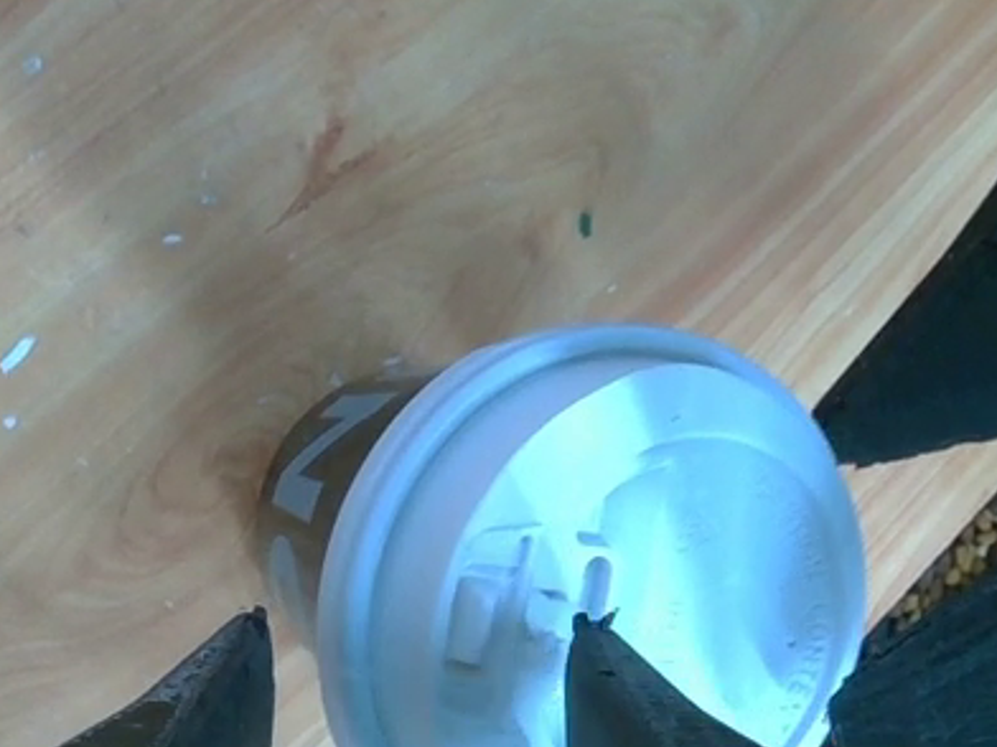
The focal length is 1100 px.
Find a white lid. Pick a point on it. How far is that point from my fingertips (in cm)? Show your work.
Where the fingertips would meet: pixel (419, 639), depth ≈ 14.9 cm
White lid: pixel (601, 476), depth ≈ 15.0 cm
Ahead = object depth - fingertip depth = 15.0 - 14.9 = 0.1 cm
Right of the fingertips ≈ 2.5 cm
Down from the fingertips ≈ -2.2 cm
Straight-line distance = √(ahead² + right² + down²) = √(0.1² + 2.5² + (-2.2)²) = 3.3 cm
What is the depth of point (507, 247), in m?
0.255
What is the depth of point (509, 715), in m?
0.148
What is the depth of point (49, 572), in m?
0.223
